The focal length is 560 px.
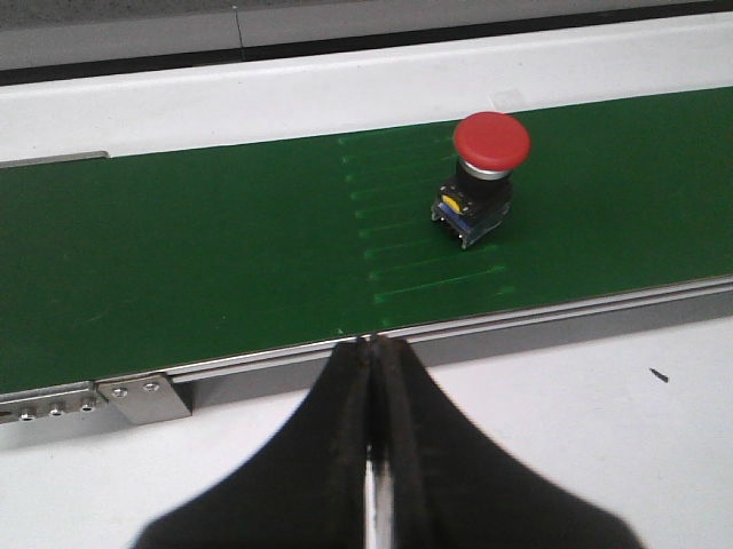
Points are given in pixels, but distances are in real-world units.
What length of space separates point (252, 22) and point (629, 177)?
334 mm

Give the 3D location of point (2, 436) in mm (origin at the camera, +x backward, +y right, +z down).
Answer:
(-331, -214, 110)

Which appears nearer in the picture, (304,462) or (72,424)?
(304,462)

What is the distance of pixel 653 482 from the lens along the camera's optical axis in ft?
1.09

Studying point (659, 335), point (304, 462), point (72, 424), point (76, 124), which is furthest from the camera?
point (76, 124)

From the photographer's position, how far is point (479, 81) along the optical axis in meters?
0.51

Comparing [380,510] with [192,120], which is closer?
[380,510]

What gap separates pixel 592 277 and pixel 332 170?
17.0cm

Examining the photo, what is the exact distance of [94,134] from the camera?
1.504ft

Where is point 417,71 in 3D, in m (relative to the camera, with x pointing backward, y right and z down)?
(-0.519, 0.046, -0.164)

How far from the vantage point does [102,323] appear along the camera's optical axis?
0.979ft

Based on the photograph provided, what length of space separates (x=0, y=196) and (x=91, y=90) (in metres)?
0.18

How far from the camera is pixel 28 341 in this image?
11.46 inches

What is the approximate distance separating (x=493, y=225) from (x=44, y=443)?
292 millimetres

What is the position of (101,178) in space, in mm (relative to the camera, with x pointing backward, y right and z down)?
(-350, -165, -44)

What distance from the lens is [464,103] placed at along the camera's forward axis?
1.636ft

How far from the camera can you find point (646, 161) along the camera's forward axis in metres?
0.38

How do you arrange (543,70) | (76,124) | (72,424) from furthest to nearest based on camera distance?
(543,70)
(76,124)
(72,424)

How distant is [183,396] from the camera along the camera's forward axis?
326 millimetres

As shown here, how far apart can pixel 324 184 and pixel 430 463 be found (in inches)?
11.66

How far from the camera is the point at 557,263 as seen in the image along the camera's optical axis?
0.33m

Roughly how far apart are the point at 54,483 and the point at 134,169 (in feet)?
0.62

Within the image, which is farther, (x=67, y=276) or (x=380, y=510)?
(x=67, y=276)
